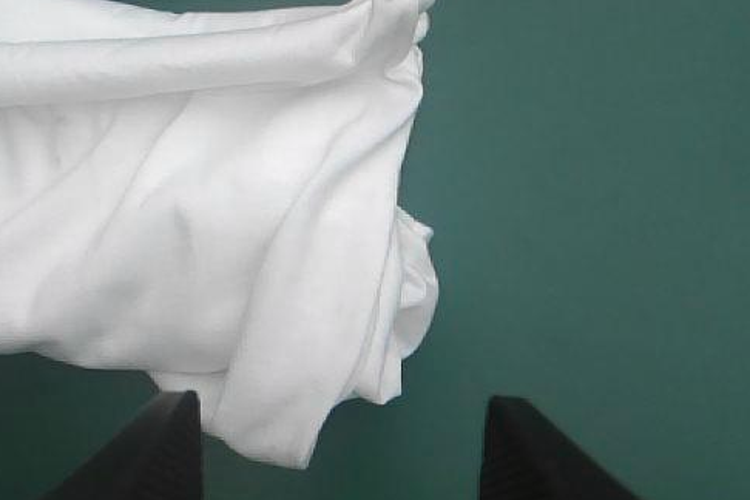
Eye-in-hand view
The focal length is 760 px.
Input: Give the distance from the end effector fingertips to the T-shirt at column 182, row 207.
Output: The T-shirt at column 182, row 207 is located 14.3 centimetres from the end effector's fingertips.
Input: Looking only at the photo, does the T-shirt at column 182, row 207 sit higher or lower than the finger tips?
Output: The T-shirt at column 182, row 207 is higher in the photo.
